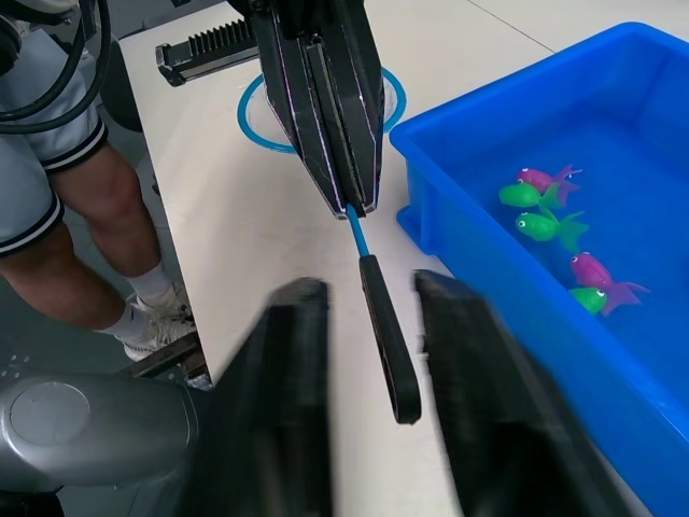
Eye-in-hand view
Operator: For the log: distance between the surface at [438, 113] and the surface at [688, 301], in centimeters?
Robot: roughly 17.2 cm
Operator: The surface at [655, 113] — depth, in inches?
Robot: Estimated at 11.1 in.
